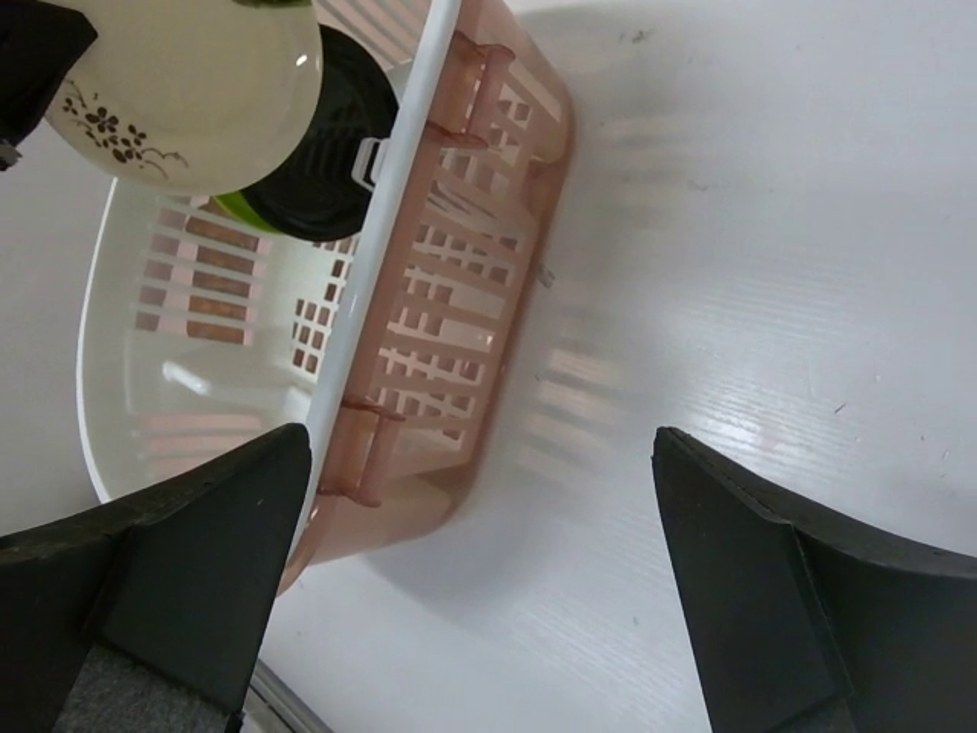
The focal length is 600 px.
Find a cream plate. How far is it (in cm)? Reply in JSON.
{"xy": [191, 98], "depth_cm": 31.8}
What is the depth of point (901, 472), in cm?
27.8
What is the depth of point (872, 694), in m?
0.064
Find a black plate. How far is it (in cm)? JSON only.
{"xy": [310, 199], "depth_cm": 44.8}
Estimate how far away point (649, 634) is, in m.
0.334
